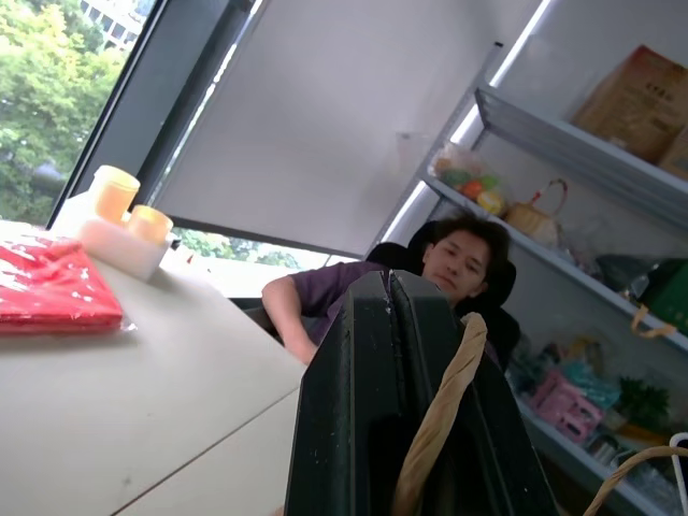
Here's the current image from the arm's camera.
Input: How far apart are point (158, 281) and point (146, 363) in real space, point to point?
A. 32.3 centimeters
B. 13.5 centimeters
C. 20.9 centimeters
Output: C. 20.9 centimeters
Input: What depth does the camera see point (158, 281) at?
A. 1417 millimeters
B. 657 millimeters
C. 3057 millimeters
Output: B. 657 millimeters
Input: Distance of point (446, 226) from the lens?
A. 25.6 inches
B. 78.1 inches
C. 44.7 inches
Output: C. 44.7 inches
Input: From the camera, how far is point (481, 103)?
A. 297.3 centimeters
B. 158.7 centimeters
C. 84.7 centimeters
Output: B. 158.7 centimeters
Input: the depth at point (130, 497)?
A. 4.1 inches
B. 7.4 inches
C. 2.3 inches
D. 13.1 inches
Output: D. 13.1 inches
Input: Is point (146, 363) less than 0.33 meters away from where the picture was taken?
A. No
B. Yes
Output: A. No
